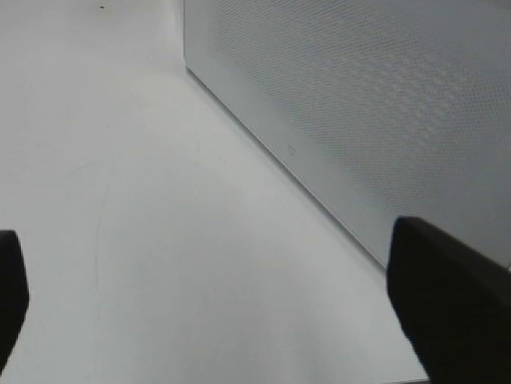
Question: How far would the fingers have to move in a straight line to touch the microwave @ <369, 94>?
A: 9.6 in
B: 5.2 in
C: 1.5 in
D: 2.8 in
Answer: A

